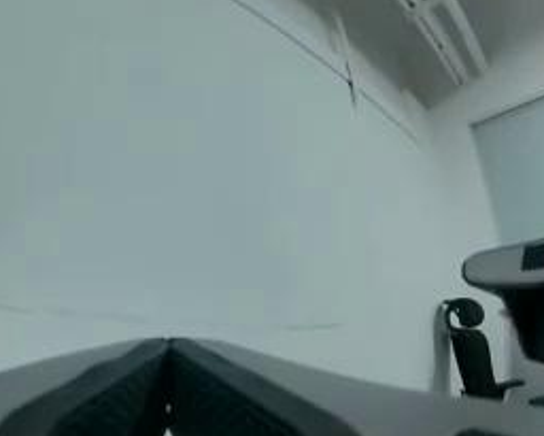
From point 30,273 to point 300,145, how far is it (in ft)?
2.830

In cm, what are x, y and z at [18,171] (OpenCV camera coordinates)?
(-41.1, -7.2, 41.2)

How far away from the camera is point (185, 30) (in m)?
0.784

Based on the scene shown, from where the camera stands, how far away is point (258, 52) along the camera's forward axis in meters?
1.012

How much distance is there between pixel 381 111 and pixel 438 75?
4.670 feet

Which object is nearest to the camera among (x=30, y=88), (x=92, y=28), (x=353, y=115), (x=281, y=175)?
(x=30, y=88)

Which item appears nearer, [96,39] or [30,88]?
[30,88]

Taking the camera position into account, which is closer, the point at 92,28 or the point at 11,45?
the point at 11,45

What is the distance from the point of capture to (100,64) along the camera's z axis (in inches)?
22.30

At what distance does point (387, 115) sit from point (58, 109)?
174.1 centimetres

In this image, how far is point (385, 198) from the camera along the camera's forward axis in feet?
4.851

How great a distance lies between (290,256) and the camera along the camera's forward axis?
0.892m

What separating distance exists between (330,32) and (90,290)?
177.4cm

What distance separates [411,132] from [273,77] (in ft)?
4.494

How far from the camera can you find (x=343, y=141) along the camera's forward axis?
4.238ft

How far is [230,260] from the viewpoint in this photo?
0.732 m

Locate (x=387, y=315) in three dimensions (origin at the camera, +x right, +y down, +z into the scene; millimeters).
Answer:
(454, 374, 1277)

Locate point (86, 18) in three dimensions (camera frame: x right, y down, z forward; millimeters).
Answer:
(-393, -458, 555)

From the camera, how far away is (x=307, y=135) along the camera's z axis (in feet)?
3.599

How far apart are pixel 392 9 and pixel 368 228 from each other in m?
2.329

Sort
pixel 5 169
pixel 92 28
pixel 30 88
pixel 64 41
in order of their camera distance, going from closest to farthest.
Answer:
1. pixel 5 169
2. pixel 30 88
3. pixel 64 41
4. pixel 92 28

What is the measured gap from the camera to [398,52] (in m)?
2.670
